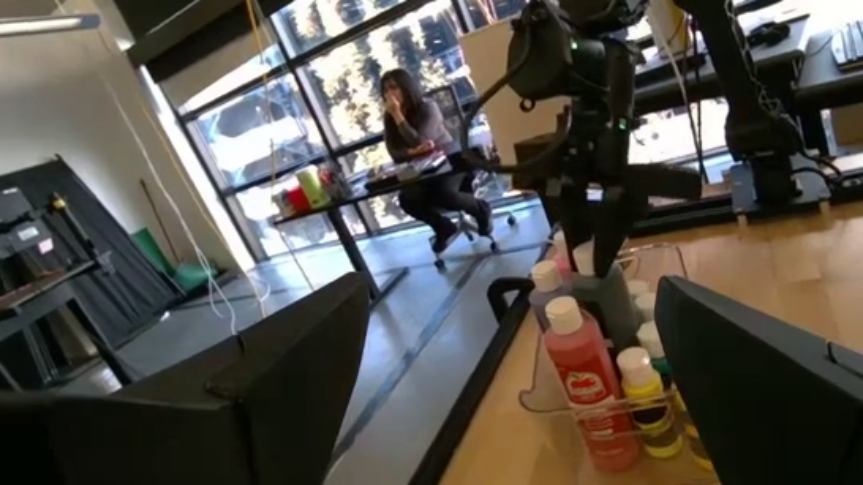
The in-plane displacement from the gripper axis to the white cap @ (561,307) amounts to 0.07 metres to the right and 0.17 metres down.
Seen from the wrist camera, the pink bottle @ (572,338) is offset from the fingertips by 0.08 metres to the right.
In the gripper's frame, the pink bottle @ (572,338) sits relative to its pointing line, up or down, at 0.20 metres down.
